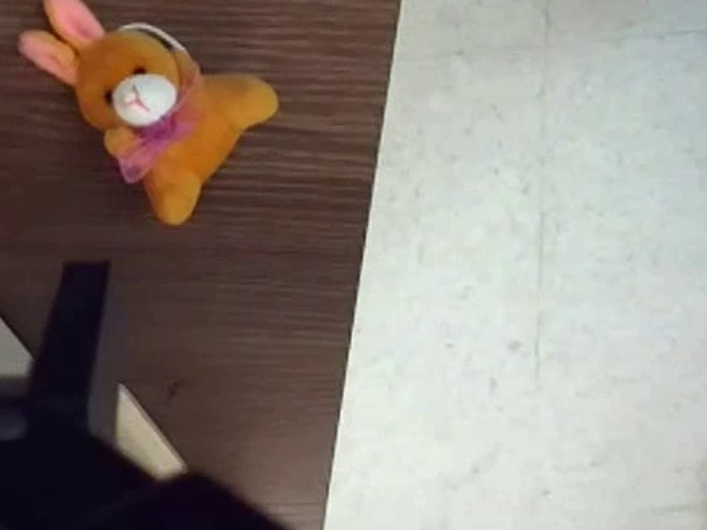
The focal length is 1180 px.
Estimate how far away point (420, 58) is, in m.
1.162
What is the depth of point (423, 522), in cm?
132.5
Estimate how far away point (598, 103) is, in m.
1.203
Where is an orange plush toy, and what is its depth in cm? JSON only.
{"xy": [172, 114], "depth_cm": 40.5}
